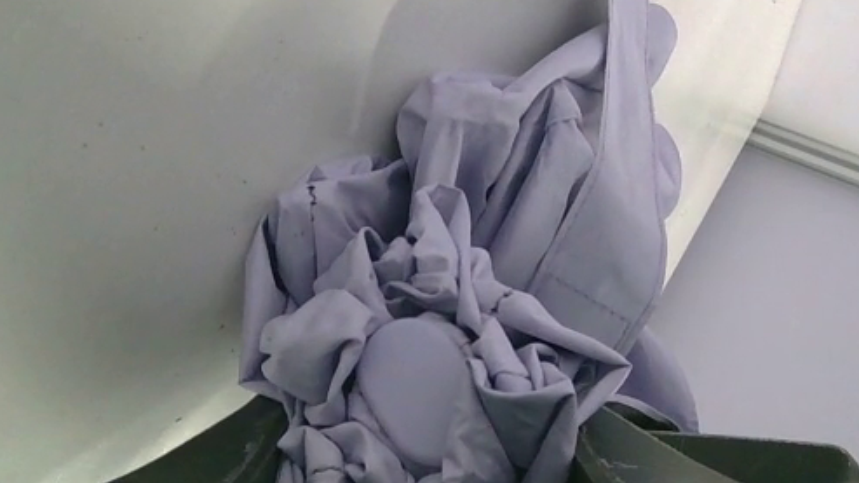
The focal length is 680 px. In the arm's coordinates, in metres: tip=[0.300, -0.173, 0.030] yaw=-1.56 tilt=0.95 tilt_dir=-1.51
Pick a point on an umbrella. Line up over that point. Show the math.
Umbrella: pixel (446, 387)
Where the gripper would land: (334, 305)
Error right in the image ≈ -0.024 m, after correcting for the viewing angle (in raw pixels, the point is right of the landing spot)
Error up in the image ≈ 0.037 m, after correcting for the viewing angle (in raw pixels, the point is below the landing spot)
Image right, in the arm's axes = (cos(yaw), sin(yaw)) = (cos(-1.56), sin(-1.56)) = (0.011, -1.000)
Image up, in the arm's axes = (-sin(yaw), cos(yaw)) = (1.000, 0.011)
Move = error right × image right + error up × image up = -0.024 × (0.011, -1.000) + 0.037 × (1.000, 0.011) = (0.037, 0.024) m
New position = tip + move = (0.300, -0.173) + (0.037, 0.024) = (0.337, -0.149) m
Length of the move = √(0.037² + 0.024²) = 0.044 m
Lined up before moving (within 0.02 m)? 0.044 ≥ 0.02, so no
